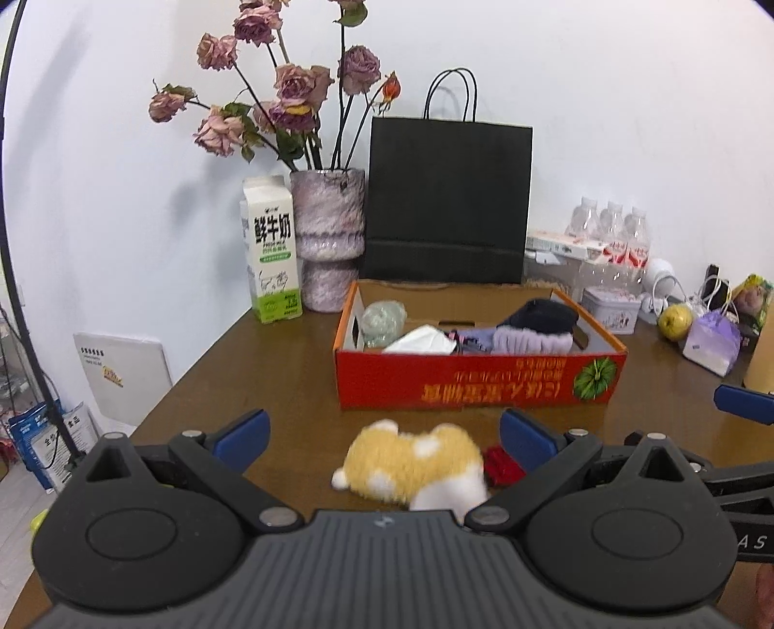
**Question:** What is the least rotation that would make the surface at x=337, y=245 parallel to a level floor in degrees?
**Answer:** approx. 83°

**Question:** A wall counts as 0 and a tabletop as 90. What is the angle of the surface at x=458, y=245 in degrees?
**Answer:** approx. 7°

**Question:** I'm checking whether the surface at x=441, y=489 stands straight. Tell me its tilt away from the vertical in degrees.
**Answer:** approx. 76°

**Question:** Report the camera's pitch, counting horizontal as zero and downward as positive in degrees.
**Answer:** approx. 23°

